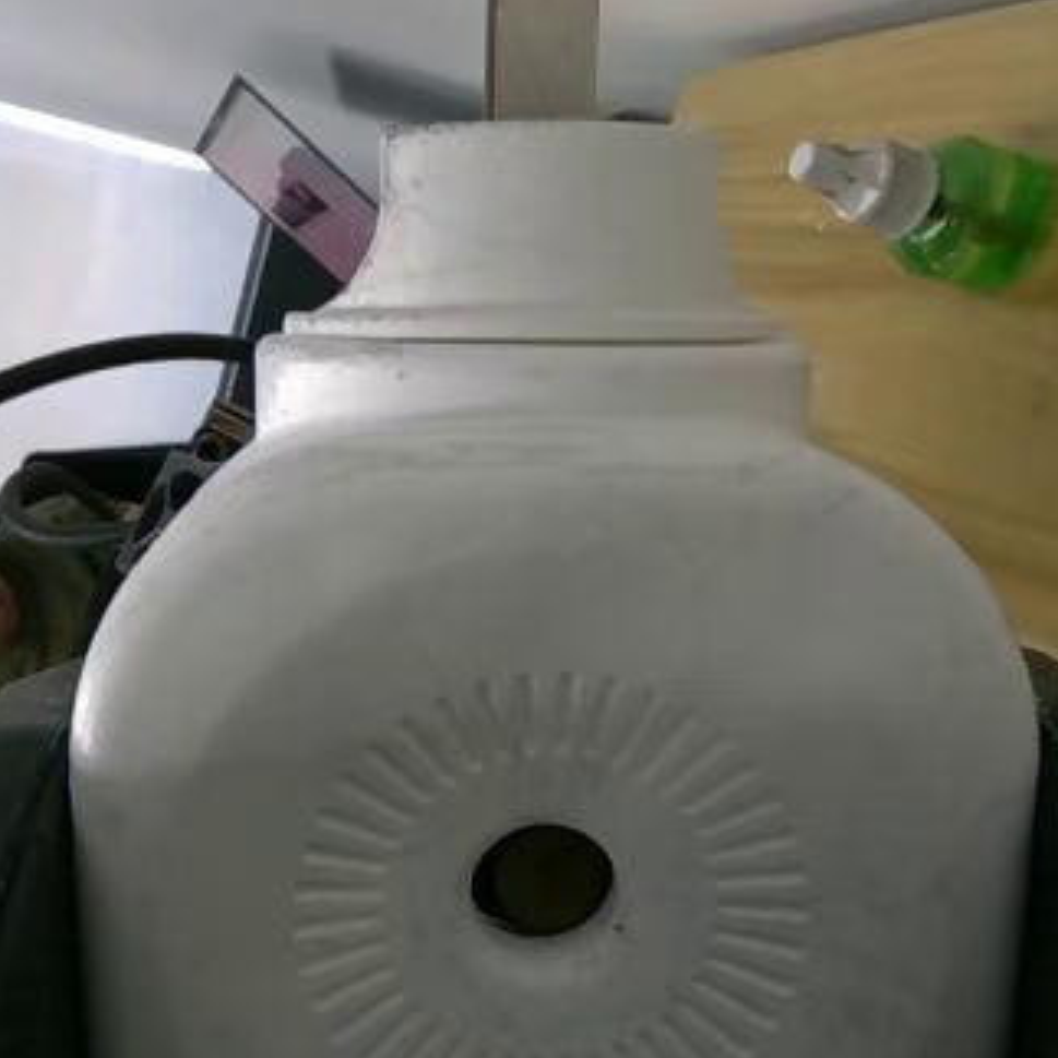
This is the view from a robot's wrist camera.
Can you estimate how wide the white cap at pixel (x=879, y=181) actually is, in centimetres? 2.4
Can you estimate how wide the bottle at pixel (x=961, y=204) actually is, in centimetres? 3.6
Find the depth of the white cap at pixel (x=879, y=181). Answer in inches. 15.1
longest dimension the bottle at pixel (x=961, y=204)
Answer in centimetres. 8.1
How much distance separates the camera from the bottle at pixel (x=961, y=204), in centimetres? 38.7
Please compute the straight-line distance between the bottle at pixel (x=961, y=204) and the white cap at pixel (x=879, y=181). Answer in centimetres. 2.7
